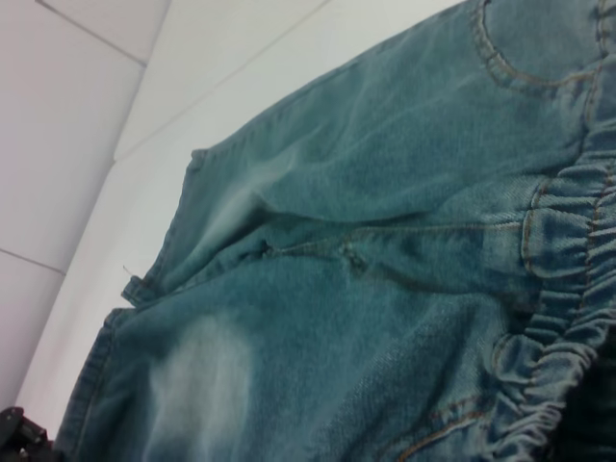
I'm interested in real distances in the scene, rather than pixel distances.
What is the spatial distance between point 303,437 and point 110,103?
2.703ft

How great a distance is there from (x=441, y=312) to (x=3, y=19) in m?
0.901

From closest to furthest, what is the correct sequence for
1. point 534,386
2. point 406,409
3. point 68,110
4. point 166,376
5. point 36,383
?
point 534,386
point 406,409
point 166,376
point 36,383
point 68,110

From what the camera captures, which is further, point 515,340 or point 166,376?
point 166,376

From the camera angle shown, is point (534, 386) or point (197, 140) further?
point (197, 140)

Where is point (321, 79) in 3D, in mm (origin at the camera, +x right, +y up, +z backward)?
(6, 119, -455)

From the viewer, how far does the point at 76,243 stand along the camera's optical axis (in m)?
0.938

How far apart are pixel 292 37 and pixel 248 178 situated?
16.3cm

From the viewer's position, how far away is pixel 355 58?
0.435 m

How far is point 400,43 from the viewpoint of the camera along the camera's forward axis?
374 mm

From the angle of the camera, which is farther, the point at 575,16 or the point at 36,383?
the point at 36,383

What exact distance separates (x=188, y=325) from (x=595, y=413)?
334 millimetres

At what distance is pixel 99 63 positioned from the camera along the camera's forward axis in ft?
3.213

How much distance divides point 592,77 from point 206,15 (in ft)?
2.332

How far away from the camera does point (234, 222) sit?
44.9cm

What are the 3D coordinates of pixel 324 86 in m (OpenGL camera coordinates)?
(0.008, 0.112, -0.448)

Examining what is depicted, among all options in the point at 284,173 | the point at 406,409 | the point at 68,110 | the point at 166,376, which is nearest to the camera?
the point at 406,409

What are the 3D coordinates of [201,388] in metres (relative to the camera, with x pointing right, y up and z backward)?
(-0.080, -0.111, -0.417)

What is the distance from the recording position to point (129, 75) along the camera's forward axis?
3.314 ft

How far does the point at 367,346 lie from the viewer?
292 millimetres

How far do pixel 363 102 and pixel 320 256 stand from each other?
10.7cm

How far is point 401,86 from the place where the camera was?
0.347 meters

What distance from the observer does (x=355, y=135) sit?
37.4 centimetres
